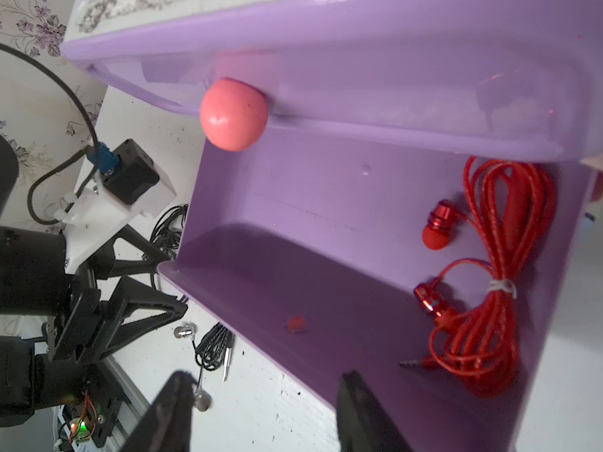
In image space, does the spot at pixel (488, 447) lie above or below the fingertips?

below

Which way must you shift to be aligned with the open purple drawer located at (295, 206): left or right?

right

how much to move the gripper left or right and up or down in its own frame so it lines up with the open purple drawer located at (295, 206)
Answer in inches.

right: 1; down: 1

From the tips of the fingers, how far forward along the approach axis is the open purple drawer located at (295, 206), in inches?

6

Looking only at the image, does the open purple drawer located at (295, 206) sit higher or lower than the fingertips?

higher

